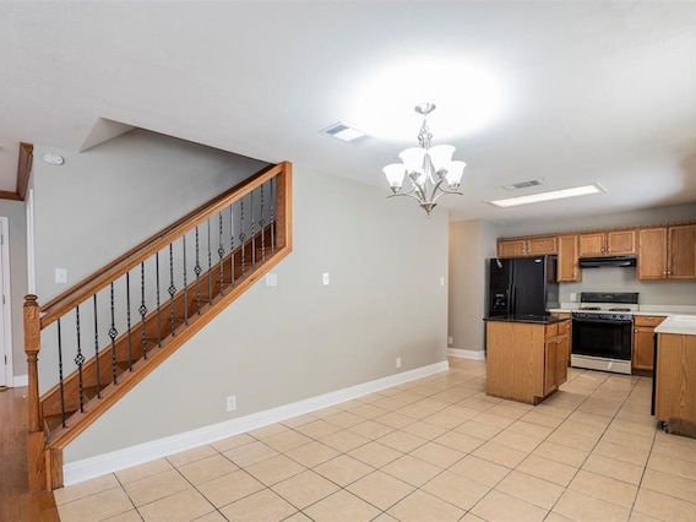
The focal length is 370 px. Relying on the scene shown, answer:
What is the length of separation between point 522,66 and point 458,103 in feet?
1.51

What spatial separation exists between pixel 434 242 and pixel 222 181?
119 inches

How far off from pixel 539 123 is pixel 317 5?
1895 mm

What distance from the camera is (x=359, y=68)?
1.99 meters

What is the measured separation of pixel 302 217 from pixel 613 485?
3229mm

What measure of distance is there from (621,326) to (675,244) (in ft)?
4.52

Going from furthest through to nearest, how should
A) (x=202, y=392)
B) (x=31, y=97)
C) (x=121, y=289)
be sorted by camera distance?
1. (x=121, y=289)
2. (x=202, y=392)
3. (x=31, y=97)

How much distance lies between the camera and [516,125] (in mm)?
2695

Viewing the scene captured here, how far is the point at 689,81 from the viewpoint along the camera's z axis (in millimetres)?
2049

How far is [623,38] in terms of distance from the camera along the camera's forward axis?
5.62ft

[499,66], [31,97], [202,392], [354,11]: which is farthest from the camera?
[202,392]

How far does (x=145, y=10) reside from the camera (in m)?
1.59

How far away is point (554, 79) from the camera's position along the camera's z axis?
2.07 m

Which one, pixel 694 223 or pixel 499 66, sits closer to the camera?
pixel 499 66

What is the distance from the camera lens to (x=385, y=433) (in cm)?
318

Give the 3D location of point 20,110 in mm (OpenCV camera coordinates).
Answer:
(-2197, -1007, 2509)

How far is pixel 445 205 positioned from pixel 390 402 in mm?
2945

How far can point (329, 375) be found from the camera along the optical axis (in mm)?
3941

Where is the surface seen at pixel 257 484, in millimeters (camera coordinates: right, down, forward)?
(-583, 1453, 2392)

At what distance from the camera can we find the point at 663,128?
266cm

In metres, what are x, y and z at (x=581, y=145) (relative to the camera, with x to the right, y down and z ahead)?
(1.97, -0.98, 3.04)

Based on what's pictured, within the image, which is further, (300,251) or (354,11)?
(300,251)

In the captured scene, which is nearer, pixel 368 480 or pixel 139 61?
pixel 139 61
